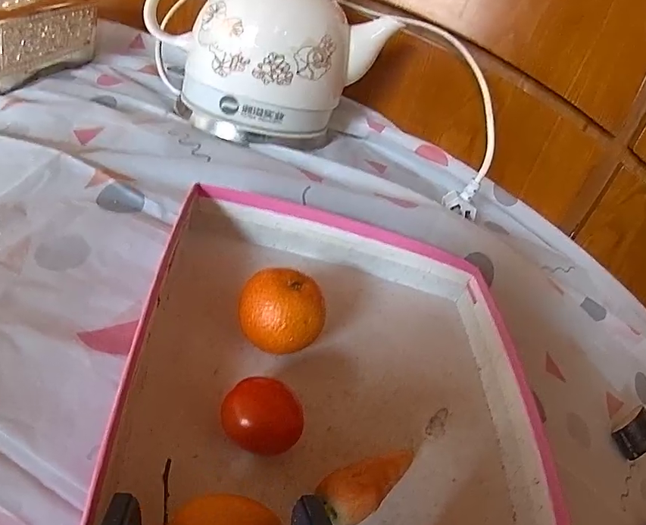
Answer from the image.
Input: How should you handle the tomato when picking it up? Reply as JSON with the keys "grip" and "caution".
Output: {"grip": "gentle, around its sides", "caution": "squeezing too hard could bruise it or split its skin"}
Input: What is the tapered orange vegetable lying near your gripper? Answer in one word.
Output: Carrot
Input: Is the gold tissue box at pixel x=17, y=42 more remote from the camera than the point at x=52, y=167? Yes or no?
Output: Yes.
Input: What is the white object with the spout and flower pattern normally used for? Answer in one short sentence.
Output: It is used for boiling water.
